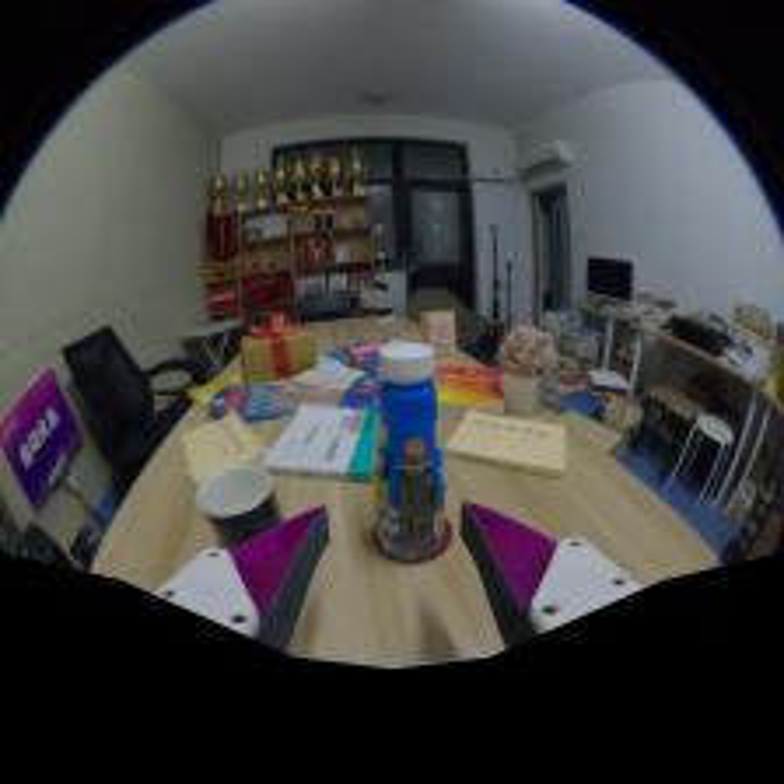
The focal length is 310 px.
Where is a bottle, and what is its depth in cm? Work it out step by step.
Location: (411, 460)
Endpoints: (379, 453), (439, 453)
Span in pixels = 439 - 379 = 60 px
Physical span ≈ 4.7 cm
Distance = focal length * physical span / span in pixels = 310 * 4.7 / 60 = 24.3 cm
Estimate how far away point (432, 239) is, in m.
3.170
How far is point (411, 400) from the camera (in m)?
0.215
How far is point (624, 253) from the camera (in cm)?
177.9
